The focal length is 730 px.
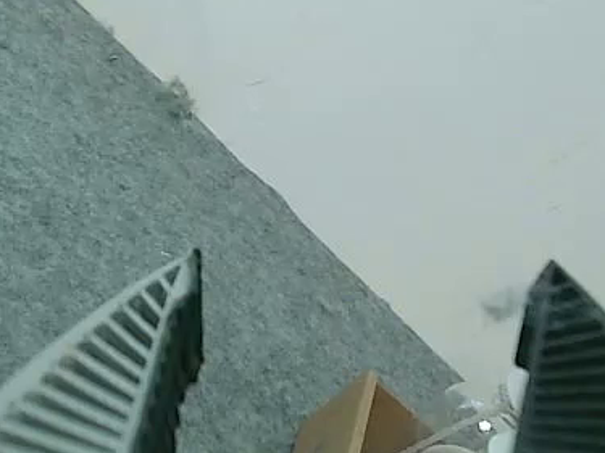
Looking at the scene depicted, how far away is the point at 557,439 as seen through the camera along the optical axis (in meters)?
0.089

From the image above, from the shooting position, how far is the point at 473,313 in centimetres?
57.0

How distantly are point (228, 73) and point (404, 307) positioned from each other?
230 millimetres

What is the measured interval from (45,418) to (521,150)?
0.464m

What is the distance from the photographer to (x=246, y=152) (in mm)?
578

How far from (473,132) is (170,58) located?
0.243 meters

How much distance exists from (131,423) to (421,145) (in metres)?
0.464

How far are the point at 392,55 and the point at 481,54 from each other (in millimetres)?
62

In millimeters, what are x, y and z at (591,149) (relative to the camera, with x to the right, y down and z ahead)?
(192, -52, 489)

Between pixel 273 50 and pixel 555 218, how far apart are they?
23.7 centimetres

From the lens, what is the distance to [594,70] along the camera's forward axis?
47.0 centimetres

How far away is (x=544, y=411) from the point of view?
0.094 metres

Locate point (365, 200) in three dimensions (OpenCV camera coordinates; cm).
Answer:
(4.8, -2.0, 56.2)

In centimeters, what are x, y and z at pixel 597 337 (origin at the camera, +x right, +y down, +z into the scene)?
(4.0, 1.5, 10.3)

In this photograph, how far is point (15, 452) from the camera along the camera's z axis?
0.081 metres

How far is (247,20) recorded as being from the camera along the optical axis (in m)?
0.536

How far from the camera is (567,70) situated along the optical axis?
1.559 ft

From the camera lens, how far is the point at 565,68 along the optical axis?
475 mm
